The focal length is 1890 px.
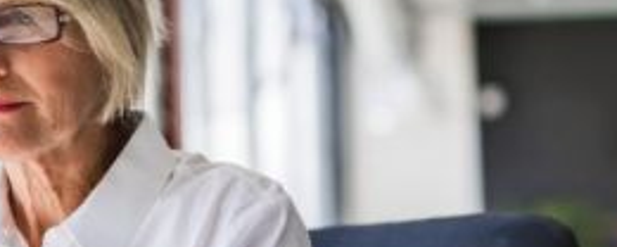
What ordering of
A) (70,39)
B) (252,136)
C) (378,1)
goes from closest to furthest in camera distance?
(70,39) → (252,136) → (378,1)

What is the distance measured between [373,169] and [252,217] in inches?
462

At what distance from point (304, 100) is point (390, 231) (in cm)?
1003

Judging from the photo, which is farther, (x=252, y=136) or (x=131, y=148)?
(x=252, y=136)

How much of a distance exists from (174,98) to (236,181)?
173 inches

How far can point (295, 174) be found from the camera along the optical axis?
10934mm

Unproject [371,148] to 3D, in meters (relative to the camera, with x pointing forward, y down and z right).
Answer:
(12.90, 0.17, 0.43)

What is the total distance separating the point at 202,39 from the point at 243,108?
1351 millimetres

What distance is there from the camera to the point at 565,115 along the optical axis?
42.7 ft

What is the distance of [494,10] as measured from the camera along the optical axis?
12525 mm

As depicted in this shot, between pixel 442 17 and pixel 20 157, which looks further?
pixel 442 17

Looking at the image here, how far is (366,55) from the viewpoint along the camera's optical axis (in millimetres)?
12356

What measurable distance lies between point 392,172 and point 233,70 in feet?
14.7

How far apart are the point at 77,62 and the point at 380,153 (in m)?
11.8

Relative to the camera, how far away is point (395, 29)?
461 inches

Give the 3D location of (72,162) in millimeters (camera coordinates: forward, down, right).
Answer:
(1284, 27, -161)

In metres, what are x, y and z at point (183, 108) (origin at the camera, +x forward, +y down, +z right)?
(6.33, -0.05, -0.42)

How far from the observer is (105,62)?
46.8 inches

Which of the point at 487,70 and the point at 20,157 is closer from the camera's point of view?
the point at 20,157

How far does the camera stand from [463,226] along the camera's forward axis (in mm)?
1496

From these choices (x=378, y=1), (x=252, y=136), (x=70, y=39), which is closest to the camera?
(x=70, y=39)

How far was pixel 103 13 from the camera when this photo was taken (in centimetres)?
116

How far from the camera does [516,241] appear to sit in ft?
4.83
